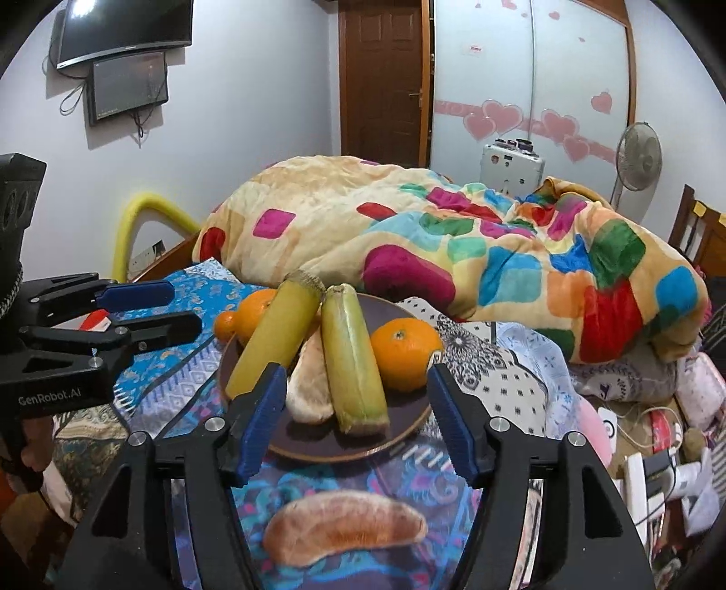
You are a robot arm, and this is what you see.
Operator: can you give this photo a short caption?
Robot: robot grippers by a plate of fruit in a bedroom
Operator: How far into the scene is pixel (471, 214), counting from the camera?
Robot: approximately 75.2 cm
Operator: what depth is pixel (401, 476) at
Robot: approximately 17.0 cm
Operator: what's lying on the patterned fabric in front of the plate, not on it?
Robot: a peeled citrus segment
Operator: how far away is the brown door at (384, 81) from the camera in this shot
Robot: approximately 194.9 cm
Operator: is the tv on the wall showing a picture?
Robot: no, its screen is dark.
